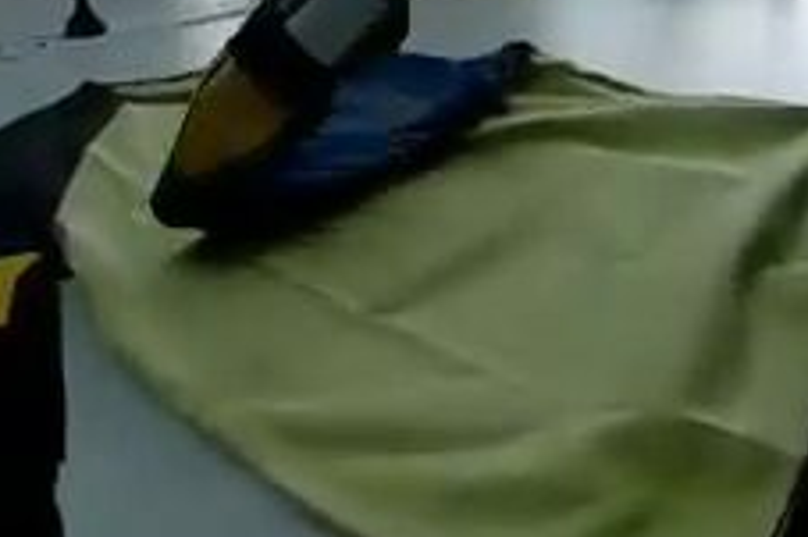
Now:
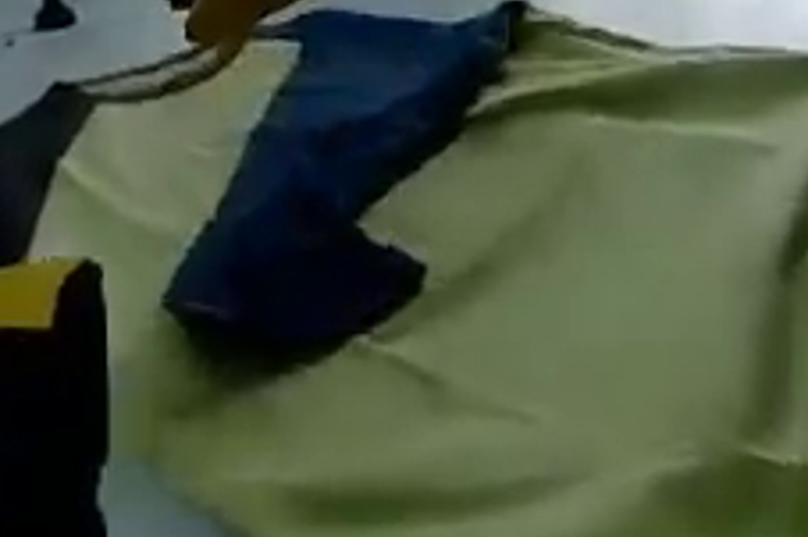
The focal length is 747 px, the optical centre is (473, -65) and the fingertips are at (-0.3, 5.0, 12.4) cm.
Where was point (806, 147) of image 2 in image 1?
[774, 181]
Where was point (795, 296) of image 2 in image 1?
[751, 299]
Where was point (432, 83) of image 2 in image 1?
[437, 108]
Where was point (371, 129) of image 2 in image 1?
[378, 141]
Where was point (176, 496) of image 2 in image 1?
[173, 416]
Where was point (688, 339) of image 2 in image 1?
[646, 325]
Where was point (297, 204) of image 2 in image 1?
[307, 193]
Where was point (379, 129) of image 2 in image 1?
[385, 142]
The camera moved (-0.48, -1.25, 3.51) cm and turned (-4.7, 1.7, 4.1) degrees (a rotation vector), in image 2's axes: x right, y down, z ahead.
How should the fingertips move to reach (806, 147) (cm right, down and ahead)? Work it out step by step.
In image 1: (774, 181)
Lens distortion: significant, but it mostly cancels in the depth
With the camera's turn undone = (774, 181) rotated by (4.7, -1.7, -4.1) degrees = (756, 92)
Parallax in y = 92 - 147 = -55 px
Pixels from centre = 92 - (-65) = 157 px
Depth = (focal length * move down - pixels from centre * move ahead) / parallax = (747 * (-1.25) - 157 * 3.51) / (-55) = (-933.75 - 551.07) / (-55) = -1484.82 / (-55) = 27.0 cm
Right of the camera ≈ 13.3 cm
Down from the camera ≈ 8.5 cm
From the fingertips = (right, down, depth) - fingertips = (13.3, 8.5, 27.0) - (-0.3, 5.0, 12.4) = (13.6, 3.5, 14.6) cm
If I closed now, would that point be between the fingertips? no
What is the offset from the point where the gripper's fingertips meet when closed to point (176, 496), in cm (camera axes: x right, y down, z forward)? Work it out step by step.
In image 1: (173, 416)
Lens distortion: too large to triangulate
Depth ≈ 13.3 cm
Right of the camera ≈ -7.3 cm
Down from the camera ≈ 13.7 cm
From the fingertips = (right, down, depth) - fingertips = (-7.3, 13.7, 13.3) - (-0.3, 5.0, 12.4) = (-7.0, 8.7, 0.9) cm
If I closed now, would that point be between the fingertips? no
